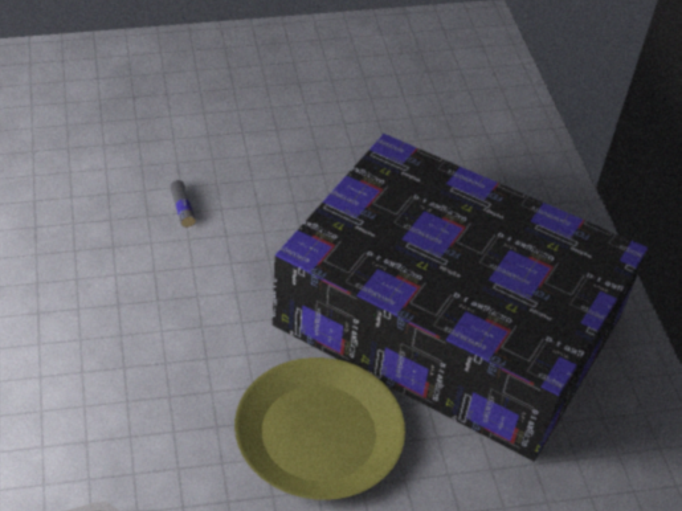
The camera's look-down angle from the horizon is 47 degrees.
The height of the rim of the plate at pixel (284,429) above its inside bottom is 0.9 cm.
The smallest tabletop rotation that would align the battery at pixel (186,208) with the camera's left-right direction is 73 degrees.
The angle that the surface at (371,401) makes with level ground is 23 degrees.
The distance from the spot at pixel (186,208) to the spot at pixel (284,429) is 25.2 cm.
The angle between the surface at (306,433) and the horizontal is 0 degrees.
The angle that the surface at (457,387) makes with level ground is 90 degrees.
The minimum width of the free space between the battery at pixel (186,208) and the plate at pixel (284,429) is 18.5 cm.
